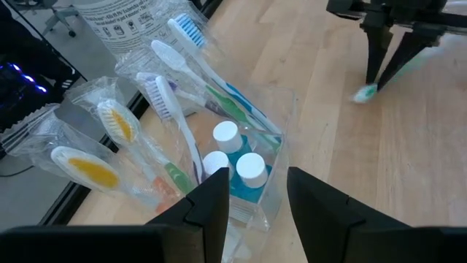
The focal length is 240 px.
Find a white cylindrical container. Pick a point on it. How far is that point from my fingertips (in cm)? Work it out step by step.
Where the fingertips would meet: pixel (257, 175), depth ~ 11.0 cm
White cylindrical container: pixel (252, 171), depth ~ 17.9 cm
Ahead = object depth - fingertip depth = 17.9 - 11.0 = 6.9 cm
Right of the fingertips ~ 0.3 cm
Down from the fingertips ~ 0.9 cm
Total distance = sqrt(ahead**2 + right**2 + down**2) = sqrt(6.9**2 + 0.3**2 + 0.9**2) = 7.0 cm
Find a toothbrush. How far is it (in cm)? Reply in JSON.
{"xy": [187, 32], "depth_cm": 17.4}
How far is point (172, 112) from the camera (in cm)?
16.7
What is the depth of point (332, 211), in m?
0.065
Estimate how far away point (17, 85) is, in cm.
184.2
